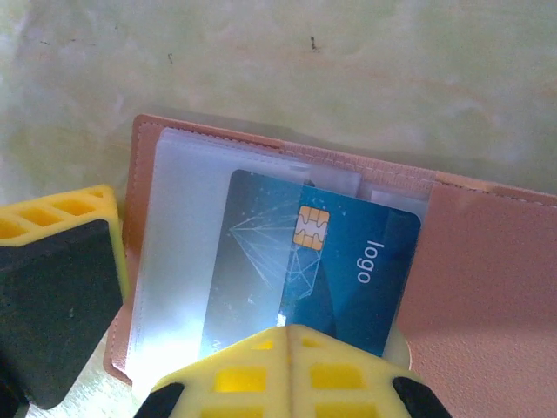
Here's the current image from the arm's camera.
quick q: the card holder at (487, 287) farther from cam than the surface at (142, 79)? Return a boolean.
false

Work out how far the surface at (363, 117) is from the camera's viewpoint. (in cm)
about 10 centimetres

Need depth of the surface at (278, 295) from the camera. (in cm)
about 10 centimetres

Where along the depth axis is the surface at (118, 234), counting from the camera (cm)?
about 10 centimetres

Depth comparison between the surface at (64, 152) and the surface at (502, 266): which is farther?
the surface at (64, 152)

How far would I have to move to get from the surface at (118, 234) to the card holder at (487, 287) in a straight line (cm)?
about 10 centimetres

Is the gap between the camera and the surface at (242, 359) smaller than 3 centimetres? Return a boolean.
false

Kindly provide the distance between the surface at (363, 117) and the surface at (278, 295). (in cm)
about 6 centimetres

